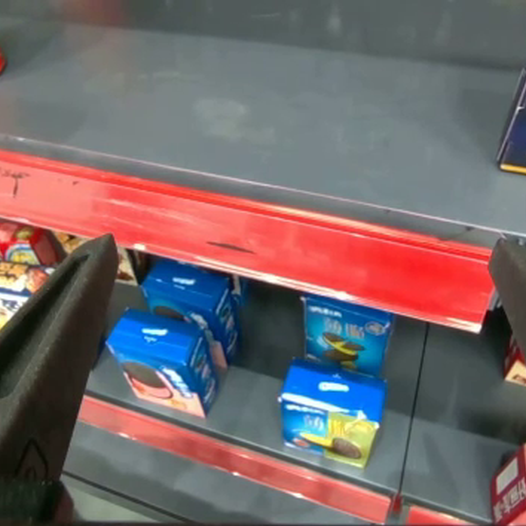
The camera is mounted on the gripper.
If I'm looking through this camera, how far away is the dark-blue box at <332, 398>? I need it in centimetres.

49.5 centimetres

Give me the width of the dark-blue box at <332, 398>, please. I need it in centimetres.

10.4 centimetres

